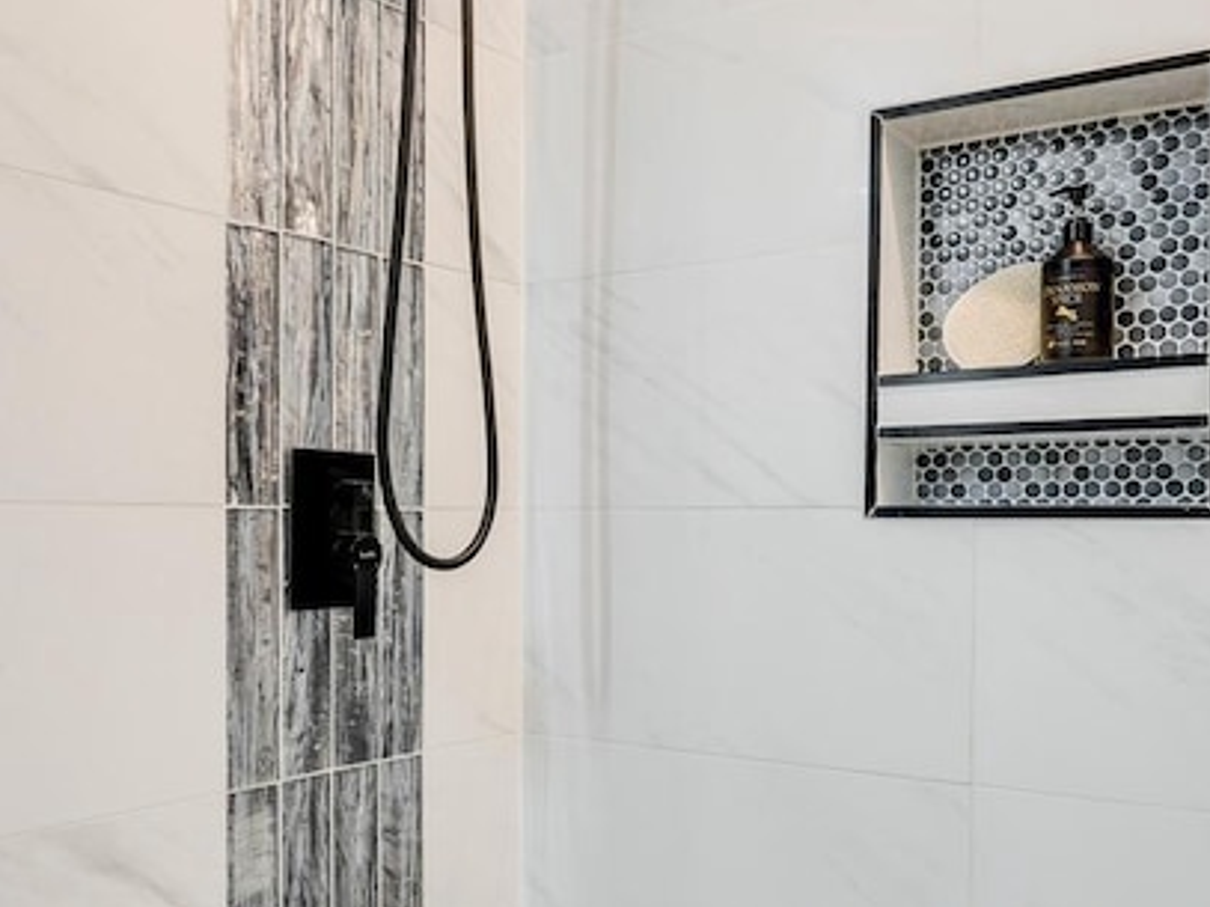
| camera range to the built-in shower niche at (1015, 218) | 1.7 metres |
| depth at the shower hose at (405, 182) | 1.7 metres |
| the black pump soap bottle at (1077, 289) z-depth | 1.6 metres |
| lens-to-spot at pixel (798, 173) distance | 1.7 metres |
